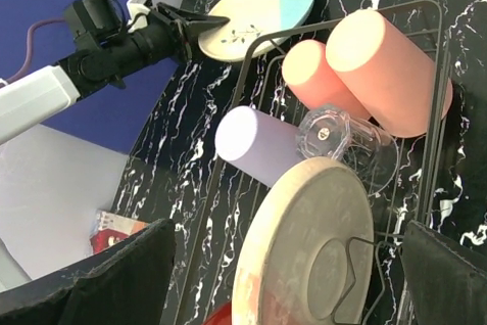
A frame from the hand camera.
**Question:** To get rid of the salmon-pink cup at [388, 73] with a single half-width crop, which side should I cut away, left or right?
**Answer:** right

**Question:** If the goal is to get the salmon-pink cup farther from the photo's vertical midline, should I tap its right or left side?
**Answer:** left

